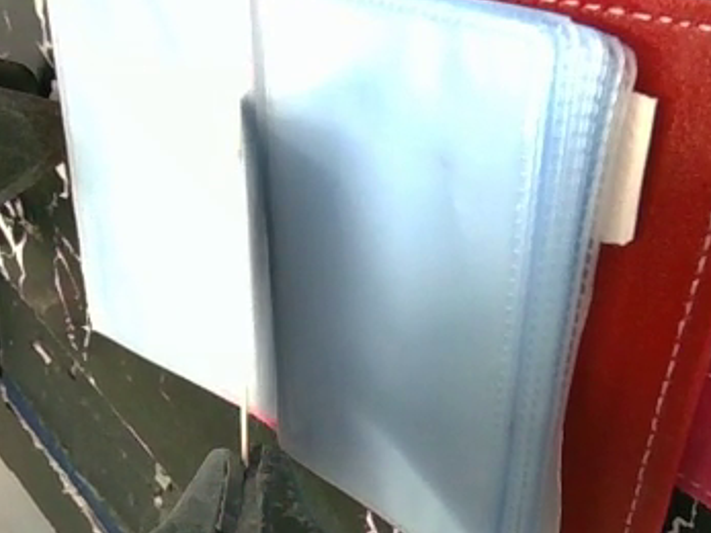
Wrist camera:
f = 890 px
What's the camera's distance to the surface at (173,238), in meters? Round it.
0.18 meters
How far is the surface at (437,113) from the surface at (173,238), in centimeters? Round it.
8 centimeters
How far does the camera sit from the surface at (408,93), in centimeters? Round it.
13 centimeters
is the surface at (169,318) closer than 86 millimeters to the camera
Nope
